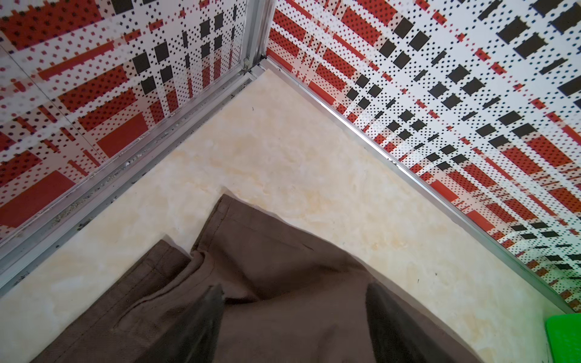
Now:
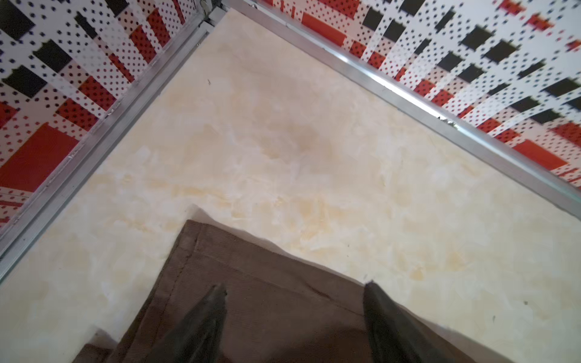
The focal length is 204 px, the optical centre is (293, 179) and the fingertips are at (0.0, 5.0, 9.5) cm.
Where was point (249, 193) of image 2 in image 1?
[275, 180]
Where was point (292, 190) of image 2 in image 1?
[301, 183]
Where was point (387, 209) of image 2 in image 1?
[357, 204]
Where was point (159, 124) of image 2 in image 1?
[220, 127]
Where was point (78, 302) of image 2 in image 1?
[157, 230]
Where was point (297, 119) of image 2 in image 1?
[305, 141]
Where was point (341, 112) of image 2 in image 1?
[332, 142]
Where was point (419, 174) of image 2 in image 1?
[376, 187]
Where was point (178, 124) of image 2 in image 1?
[232, 130]
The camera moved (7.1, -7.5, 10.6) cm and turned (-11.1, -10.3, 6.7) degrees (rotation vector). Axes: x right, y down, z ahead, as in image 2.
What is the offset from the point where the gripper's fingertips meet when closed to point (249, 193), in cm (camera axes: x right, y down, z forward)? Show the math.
Same point in image 1: (275, 180)
Lens distortion: small
Corrected for the turn = (275, 180) rotated by (11.1, 10.3, -6.7) degrees = (310, 140)
Shift in x = 310 - 249 = 61 px
Pixels from centre = 310 - 293 = 17 px
Depth = (focal length · move right - pixels from centre · move ahead) / shift = (204 · 7.1 - 17 · 10.6) / 61 = (1448.4 - 180.2) / 61 = 1268.2 / 61 = 20.8 cm
Right of the camera ≈ -4.4 cm
Down from the camera ≈ 1.3 cm
Offset = (right, down, depth) - fingertips = (-4.4, 1.3, 20.8) - (0.0, 5.0, 9.5) = (-4.4, -3.7, 11.3) cm
Would the fingertips close on that exact spot? no
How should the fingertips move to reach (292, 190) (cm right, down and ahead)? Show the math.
Same point in image 1: (301, 183)
Lens distortion: small
Corrected for the turn = (301, 183) rotated by (11.1, 10.3, -6.7) degrees = (337, 139)
Shift in y = 139 - 190 = -51 px
Pixels from centre = 139 - 179 = -40 px
Depth = (focal length · move down - pixels from centre · move ahead) / shift = (204 · (-7.5) - (-40) · 10.6) / (-51) = (-1530 - (-424)) / (-51) = -1106 / (-51) = 21.7 cm
Right of the camera = (x - centre x) · depth / focal length = (292 - 293) · 21.7 / 204 = -0.1 cm
Down from the camera = (y - centre y) · depth / focal length = (190 - 179) · 21.7 / 204 = 1.2 cm
Offset = (right, down, depth) - fingertips = (-0.1, 1.2, 21.7) - (0.0, 5.0, 9.5) = (-0.1, -3.8, 12.2) cm
Would the fingertips close on that exact spot? no
